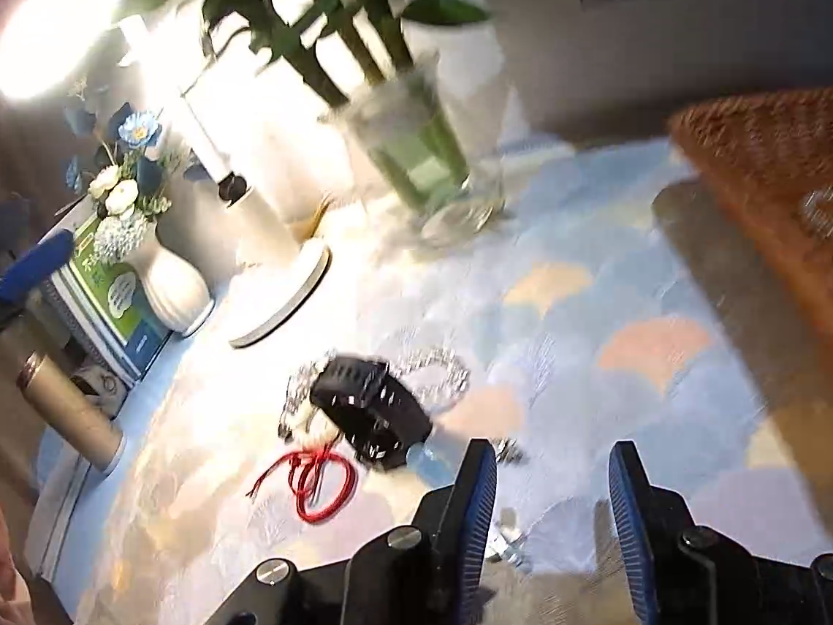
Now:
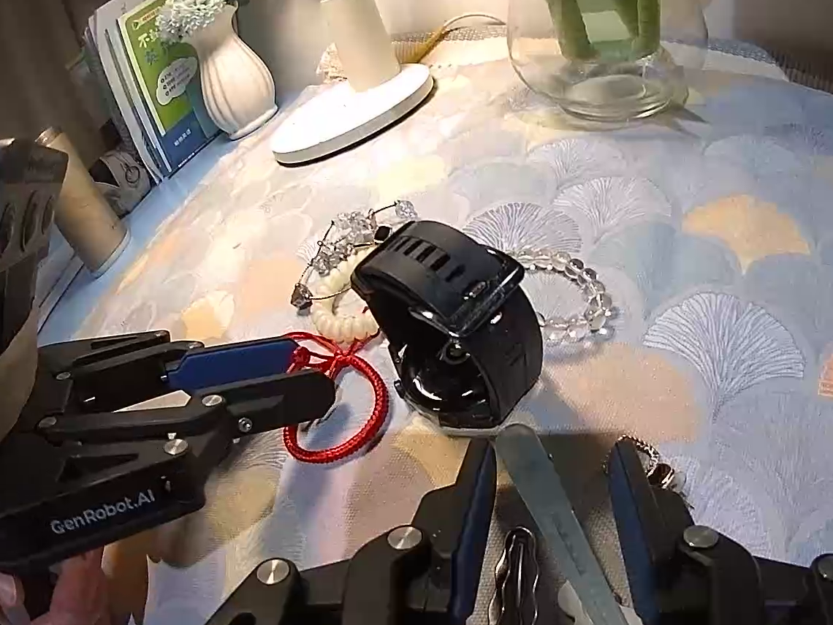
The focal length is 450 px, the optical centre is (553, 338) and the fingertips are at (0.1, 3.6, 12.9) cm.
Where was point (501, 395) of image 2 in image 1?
[407, 441]
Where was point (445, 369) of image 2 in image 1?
[378, 437]
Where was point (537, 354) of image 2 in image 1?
[424, 413]
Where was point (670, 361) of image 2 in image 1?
[502, 388]
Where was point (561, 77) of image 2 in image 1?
[413, 221]
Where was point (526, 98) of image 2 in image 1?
[392, 247]
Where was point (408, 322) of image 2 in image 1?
[349, 413]
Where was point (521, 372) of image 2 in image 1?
[410, 420]
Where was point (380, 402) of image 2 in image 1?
[349, 472]
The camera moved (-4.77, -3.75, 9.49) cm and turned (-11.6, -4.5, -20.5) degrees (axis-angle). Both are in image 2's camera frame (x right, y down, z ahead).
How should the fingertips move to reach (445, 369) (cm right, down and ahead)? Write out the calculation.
In image 1: (378, 437)
Lens distortion: small
With the camera's turn undone = (378, 437) rotated by (11.6, 4.5, 20.5) degrees = (412, 286)
Parallax in y = 286 − 369 = -83 px
Pixels from centre = 286 − 338 = -52 px
Depth = (focal length × move down − pixels from centre × move ahead) / parallax = (450 × (-3.75) − (-52) × 9.49) / (-83) = (-1687.5 − (-493.48)) / (-83) = -1194.02 / (-83) = 14.4 cm
Right of the camera = (x − centre x) × depth / focal length = (445 − 553) × 14.4 / 450 = -3.5 cm
Down from the camera = (y − centre y) × depth / focal length = (369 − 338) × 14.4 / 450 = 1.0 cm
From the fingertips = (right, down, depth) − fingertips = (-3.5, 1.0, 14.4) − (0.1, 3.6, 12.9) = (-3.6, -2.6, 1.5) cm
Is that point where the fingertips would close? no
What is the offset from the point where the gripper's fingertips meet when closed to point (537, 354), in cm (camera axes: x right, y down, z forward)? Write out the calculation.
In image 1: (424, 413)
Lens distortion: too large to triangulate
Estimated depth ≈ 13.0 cm
Right of the camera = (x − centre x) × depth / focal length = (537 − 553) × 13.0 / 450 = -0.5 cm
Down from the camera = (y − centre y) × depth / focal length = (354 − 338) × 13.0 / 450 = 0.5 cm
From the fingertips = (right, down, depth) − fingertips = (-0.5, 0.5, 13.0) − (0.1, 3.6, 12.9) = (-0.6, -3.1, 0.1) cm
Is that point where the fingertips would close? no
